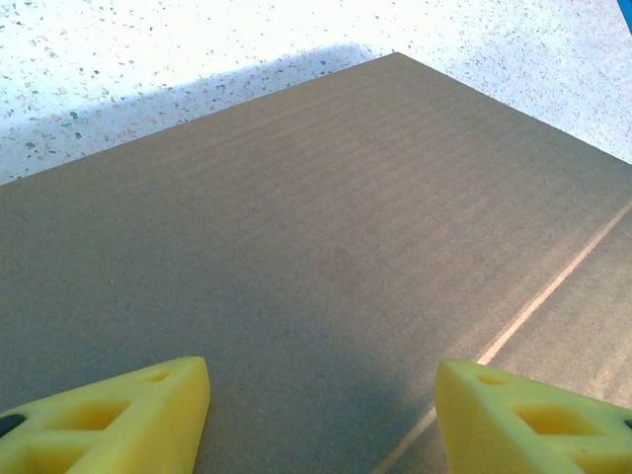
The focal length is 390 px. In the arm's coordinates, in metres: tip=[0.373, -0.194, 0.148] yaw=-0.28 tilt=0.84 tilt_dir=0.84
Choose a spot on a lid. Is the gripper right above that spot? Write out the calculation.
Lid: pixel (326, 247)
Going straight down, the gripper lands at: (303, 374)
Offset right in the picture ≈ 0.015 m
Offset up in the picture ≈ 0.041 m
Picture right, in the arm's axes = (cos(yaw), sin(yaw)) = (cos(-0.28), sin(-0.28)) = (0.961, -0.276)
Picture up, in the arm's axes = (-sin(yaw), cos(yaw)) = (0.276, 0.961)
Move = offset right × picture right + offset up × picture up = 0.015 × (0.961, -0.276) + 0.041 × (0.276, 0.961) = (0.026, 0.035) m
Goal = tip + move = (0.373, -0.194) + (0.026, 0.035) = (0.399, -0.159) m
Distance to move = √(0.026² + 0.035²) = 0.044 m
Lined up (within 0.02 m)? 0.044 ≥ 0.02, so no
